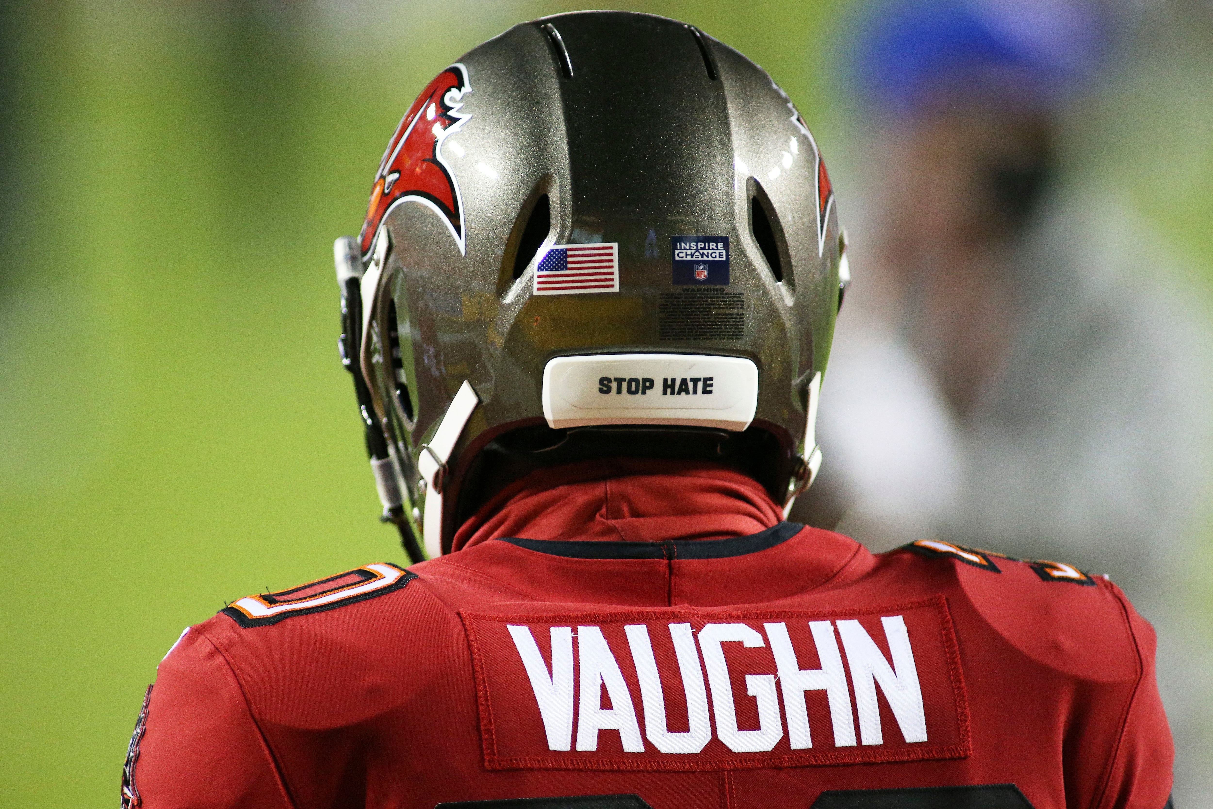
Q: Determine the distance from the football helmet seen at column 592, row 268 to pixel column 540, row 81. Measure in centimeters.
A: 11 centimeters
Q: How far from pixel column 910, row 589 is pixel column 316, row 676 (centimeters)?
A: 27 centimeters
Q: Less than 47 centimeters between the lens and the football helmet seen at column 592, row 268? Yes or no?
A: no
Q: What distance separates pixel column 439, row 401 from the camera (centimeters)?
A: 82 centimeters
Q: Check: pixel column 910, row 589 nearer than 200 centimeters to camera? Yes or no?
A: yes
